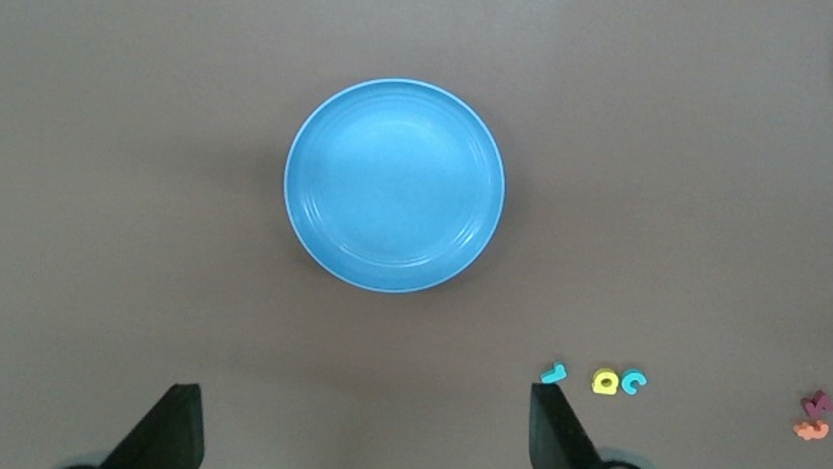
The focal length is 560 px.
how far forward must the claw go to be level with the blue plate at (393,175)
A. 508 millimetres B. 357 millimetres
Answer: B. 357 millimetres
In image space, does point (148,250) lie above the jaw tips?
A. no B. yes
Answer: B. yes
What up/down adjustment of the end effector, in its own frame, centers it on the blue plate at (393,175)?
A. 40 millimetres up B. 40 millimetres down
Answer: A. 40 millimetres up
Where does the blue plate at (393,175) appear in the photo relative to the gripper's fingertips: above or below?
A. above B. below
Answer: A. above
